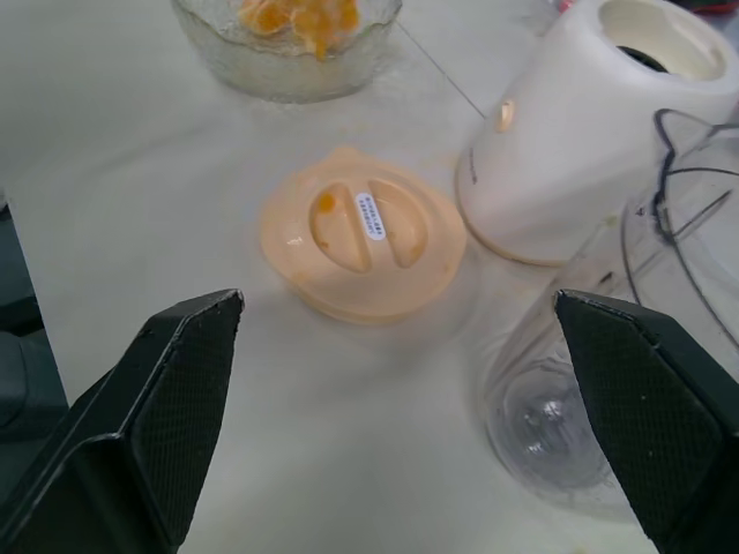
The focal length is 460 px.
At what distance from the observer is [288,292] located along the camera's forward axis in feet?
0.95

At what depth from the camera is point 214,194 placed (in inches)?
12.58

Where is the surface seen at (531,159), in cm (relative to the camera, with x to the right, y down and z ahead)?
(10.5, -7.4, 28.6)

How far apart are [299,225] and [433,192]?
108mm

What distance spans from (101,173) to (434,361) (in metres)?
0.26

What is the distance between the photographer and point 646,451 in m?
0.07

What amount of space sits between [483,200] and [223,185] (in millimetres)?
187

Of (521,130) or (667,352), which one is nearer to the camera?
(667,352)

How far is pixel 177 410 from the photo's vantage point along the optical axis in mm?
68

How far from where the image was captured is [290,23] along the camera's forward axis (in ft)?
1.35

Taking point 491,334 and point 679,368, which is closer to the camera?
point 679,368

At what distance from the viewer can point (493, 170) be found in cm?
31.4

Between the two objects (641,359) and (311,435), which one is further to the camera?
(311,435)

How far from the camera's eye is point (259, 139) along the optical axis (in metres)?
0.36

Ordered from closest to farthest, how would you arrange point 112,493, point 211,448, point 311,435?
point 112,493
point 211,448
point 311,435

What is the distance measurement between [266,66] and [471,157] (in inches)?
6.85

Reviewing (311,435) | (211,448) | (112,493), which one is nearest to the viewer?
(112,493)

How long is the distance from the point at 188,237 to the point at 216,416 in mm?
236

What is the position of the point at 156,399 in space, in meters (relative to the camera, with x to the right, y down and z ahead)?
(-0.029, 0.017, 0.062)

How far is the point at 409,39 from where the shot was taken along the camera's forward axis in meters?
0.47

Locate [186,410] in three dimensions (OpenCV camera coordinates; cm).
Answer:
(-2.8, 2.1, 7.1)

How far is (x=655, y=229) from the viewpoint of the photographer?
130 millimetres

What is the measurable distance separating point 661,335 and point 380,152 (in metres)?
0.33
